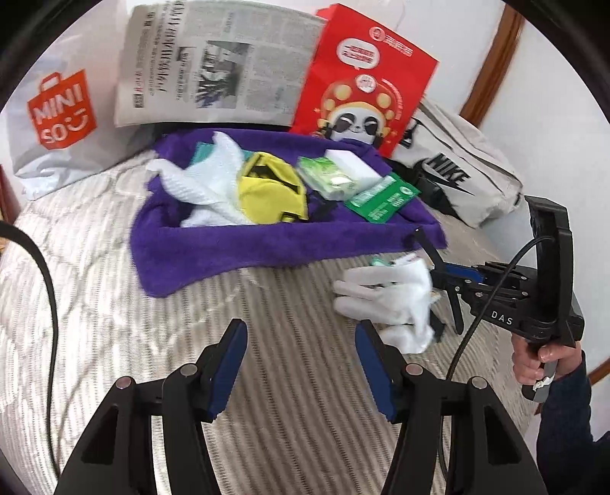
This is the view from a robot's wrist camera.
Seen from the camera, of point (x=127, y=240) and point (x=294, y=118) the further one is point (x=294, y=118).
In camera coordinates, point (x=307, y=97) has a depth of 29.6 centimetres.
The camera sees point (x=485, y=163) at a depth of 34.9 centimetres.
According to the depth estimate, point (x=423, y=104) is 33.7 centimetres from the camera.
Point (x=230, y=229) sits 16.7 centimetres from the camera.
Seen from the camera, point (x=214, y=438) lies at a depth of 10.9 centimetres.
